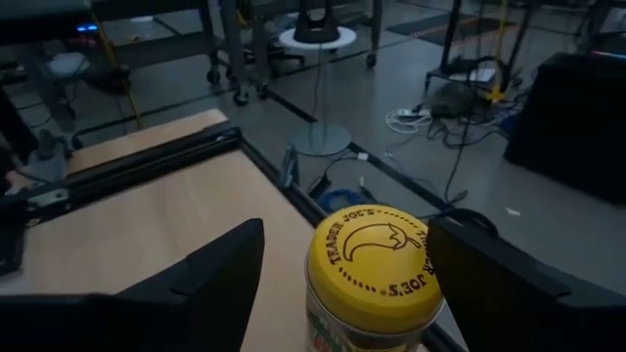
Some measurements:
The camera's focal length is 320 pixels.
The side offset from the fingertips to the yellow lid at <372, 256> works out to nine millimetres to the right.
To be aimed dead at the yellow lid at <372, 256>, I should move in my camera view down.
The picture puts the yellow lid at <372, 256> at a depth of one hundred twelve millimetres.
